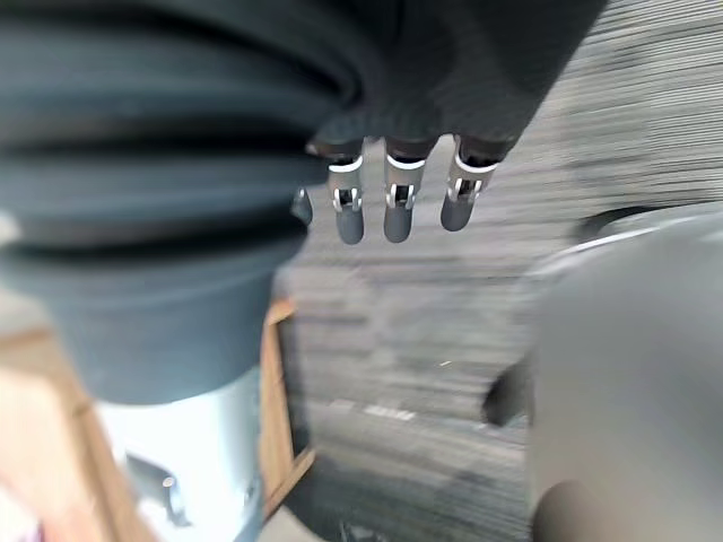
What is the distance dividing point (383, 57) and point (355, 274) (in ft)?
2.487

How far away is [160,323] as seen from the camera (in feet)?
0.232

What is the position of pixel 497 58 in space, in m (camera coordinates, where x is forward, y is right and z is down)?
(0.064, 0.027, -0.042)

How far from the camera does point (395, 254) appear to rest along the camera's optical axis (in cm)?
75.8

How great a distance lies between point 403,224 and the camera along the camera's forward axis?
0.567 ft

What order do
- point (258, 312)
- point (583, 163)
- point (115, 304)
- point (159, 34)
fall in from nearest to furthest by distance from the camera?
point (159, 34), point (115, 304), point (258, 312), point (583, 163)

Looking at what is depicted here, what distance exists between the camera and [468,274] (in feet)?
2.269

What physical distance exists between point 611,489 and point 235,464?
0.173 m

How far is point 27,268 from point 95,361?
28 millimetres

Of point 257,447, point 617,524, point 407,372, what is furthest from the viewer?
point 407,372

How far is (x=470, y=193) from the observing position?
14.5 cm

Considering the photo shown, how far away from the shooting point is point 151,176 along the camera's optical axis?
50mm

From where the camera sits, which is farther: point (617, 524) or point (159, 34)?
point (617, 524)

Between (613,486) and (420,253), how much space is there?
59.3 centimetres

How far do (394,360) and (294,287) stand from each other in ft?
1.070

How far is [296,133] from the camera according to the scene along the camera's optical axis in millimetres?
61

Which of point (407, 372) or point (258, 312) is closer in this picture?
point (258, 312)

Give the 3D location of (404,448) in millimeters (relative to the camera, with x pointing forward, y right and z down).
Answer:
(854, 131, 412)

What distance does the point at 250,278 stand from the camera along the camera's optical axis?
0.070 metres

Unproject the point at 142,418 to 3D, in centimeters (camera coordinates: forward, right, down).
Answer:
(8.8, -5.4, 3.5)

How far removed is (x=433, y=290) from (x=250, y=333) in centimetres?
68.0

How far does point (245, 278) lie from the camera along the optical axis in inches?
2.73

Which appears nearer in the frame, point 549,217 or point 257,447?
point 257,447
